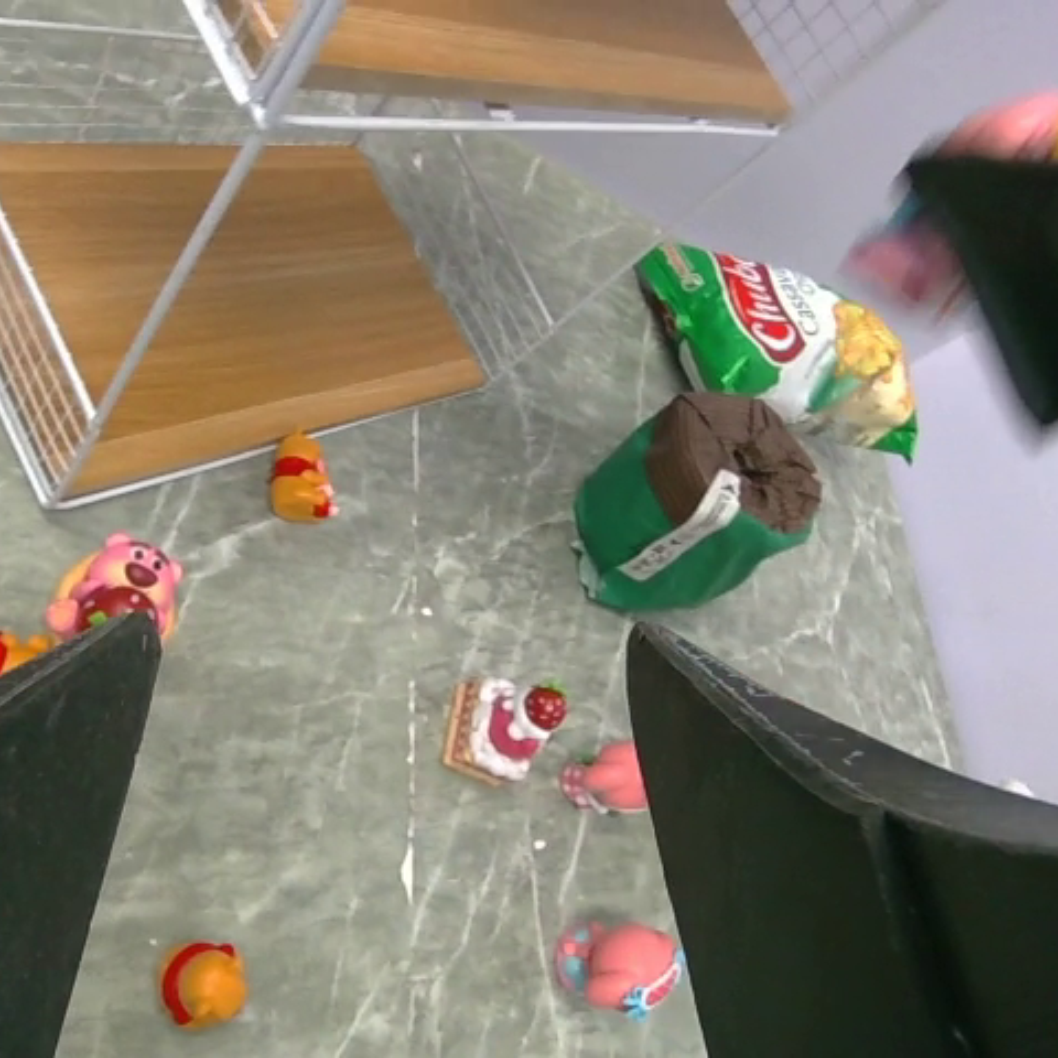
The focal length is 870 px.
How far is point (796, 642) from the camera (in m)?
0.692
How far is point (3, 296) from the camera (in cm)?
40.2
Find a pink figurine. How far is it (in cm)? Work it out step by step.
Position in the image: (128, 574)
Edges: (61, 585), (175, 588)
Apparent size = sqrt((175 - 61)^2 + (588 - 585)^2) = 114 px
True size ≈ 4.7 cm
Depth = focal length * true size / apparent size = 870 * 4.7 / 114 = 35.9 cm
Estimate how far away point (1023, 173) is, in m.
0.200
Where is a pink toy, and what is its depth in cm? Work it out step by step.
Position in the image: (624, 968)
Edges: (559, 944), (673, 985)
Apparent size = sqrt((673 - 559)^2 + (985 - 944)^2) = 121 px
True size ≈ 6.2 cm
Depth = focal length * true size / apparent size = 870 * 6.2 / 121 = 44.6 cm
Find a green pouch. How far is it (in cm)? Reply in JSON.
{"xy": [713, 490], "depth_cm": 50.0}
